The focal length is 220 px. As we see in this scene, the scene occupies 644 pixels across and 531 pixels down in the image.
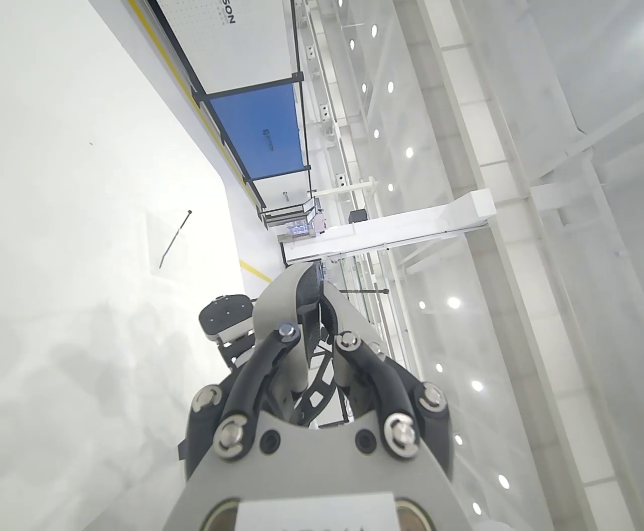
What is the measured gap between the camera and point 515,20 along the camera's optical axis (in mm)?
2510

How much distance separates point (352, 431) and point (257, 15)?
6.463ft

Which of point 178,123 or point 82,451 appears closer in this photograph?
point 82,451

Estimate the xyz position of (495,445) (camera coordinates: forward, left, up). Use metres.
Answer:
(3.083, -2.494, -2.436)

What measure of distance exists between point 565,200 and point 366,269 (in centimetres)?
284.3

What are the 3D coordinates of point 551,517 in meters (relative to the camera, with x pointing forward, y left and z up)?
(2.561, -2.718, -2.867)

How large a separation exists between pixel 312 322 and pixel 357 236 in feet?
10.101

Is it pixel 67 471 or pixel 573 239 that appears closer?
pixel 67 471

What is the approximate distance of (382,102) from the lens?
159.78 inches

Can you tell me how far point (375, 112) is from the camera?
4.272m

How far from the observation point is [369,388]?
0.074 meters

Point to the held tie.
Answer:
(367,290)

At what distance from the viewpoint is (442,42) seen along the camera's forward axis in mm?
3012

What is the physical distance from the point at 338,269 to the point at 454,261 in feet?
6.458

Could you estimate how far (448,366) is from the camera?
371.8cm

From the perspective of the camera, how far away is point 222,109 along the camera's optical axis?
1.773 meters

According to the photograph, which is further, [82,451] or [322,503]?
[82,451]

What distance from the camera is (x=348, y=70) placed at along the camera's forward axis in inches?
183.02
